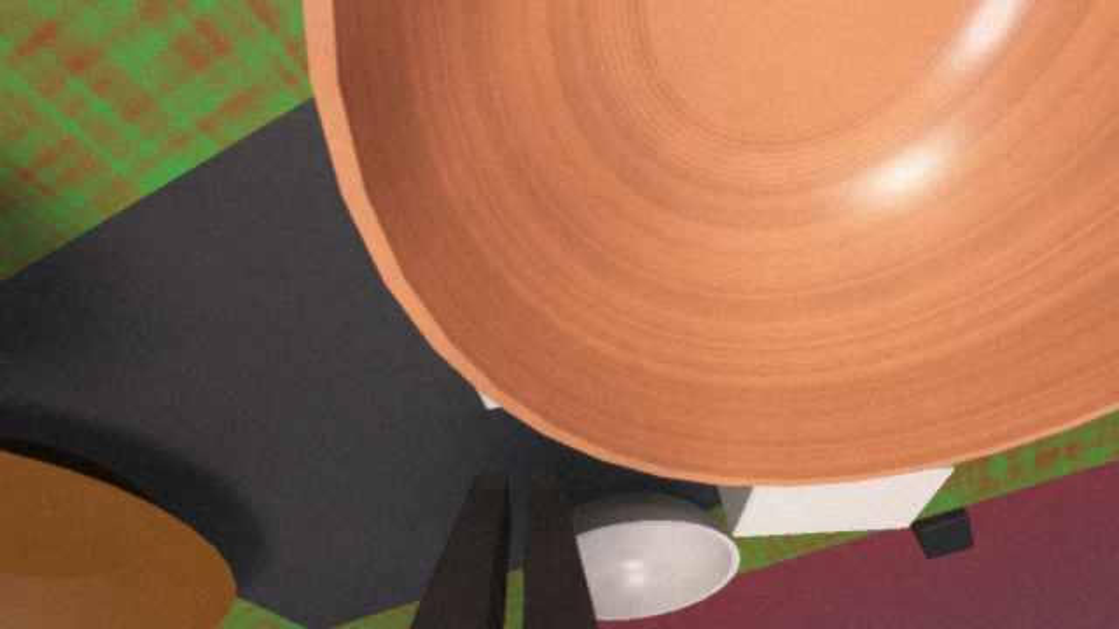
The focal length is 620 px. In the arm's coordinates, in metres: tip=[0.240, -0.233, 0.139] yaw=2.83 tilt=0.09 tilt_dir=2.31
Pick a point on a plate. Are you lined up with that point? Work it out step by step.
Plate: at (98, 551)
Going straight down, the gripper lands at: (516, 365)
Error right in the image ≈ -0.180 m
Error up in the image ≈ -0.121 m
Image right, in the arm's axes = (cos(yaw), sin(yaw)) = (cos(2.83), sin(2.83)) = (-0.952, 0.307)
Image up, in the arm's axes = (-sin(yaw), cos(yaw)) = (-0.307, -0.952)
Move = error right × image right + error up × image up = -0.180 × (-0.952, 0.307) + (-0.121) × (-0.307, -0.952) = (0.209, 0.060) m
Target = tip + move = (0.240, -0.233) + (0.209, 0.060) = (0.449, -0.173) m
Length of the move = √(0.209² + 0.060²) = 0.217 m
Lined up (within 0.02 m)? 0.217 ≥ 0.02, so no
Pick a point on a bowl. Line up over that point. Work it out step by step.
Bowl: at (745, 219)
Going straight down, the gripper lands at: (516, 365)
Error right in the image ≈ 0.061 m
Error up in the image ≈ 0.034 m
Image right, in the arm's axes = (cos(yaw), sin(yaw)) = (cos(2.83), sin(2.83)) = (-0.952, 0.307)
Image up, in the arm's axes = (-sin(yaw), cos(yaw)) = (-0.307, -0.952)
Move = error right × image right + error up × image up = 0.061 × (-0.952, 0.307) + 0.034 × (-0.307, -0.952) = (-0.069, -0.014) m
Target = tip + move = (0.240, -0.233) + (-0.069, -0.014) = (0.171, -0.247) m
Length of the move = √((-0.069)² + (-0.014)²) = 0.070 m
Lined up before moving (within 0.02 m)? 0.070 ≥ 0.02, so no
